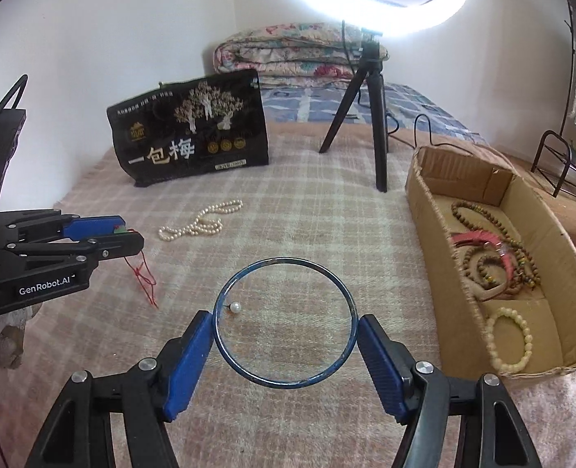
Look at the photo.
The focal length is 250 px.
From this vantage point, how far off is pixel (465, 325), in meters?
0.115 m

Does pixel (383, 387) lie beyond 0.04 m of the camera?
yes

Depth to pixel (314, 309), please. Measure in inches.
7.3 in

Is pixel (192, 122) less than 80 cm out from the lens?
yes

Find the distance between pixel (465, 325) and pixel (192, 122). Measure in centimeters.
38.0 cm

